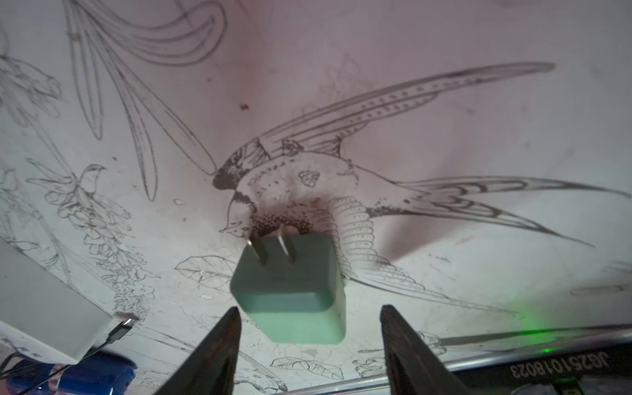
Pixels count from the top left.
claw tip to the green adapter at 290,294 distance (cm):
2.2
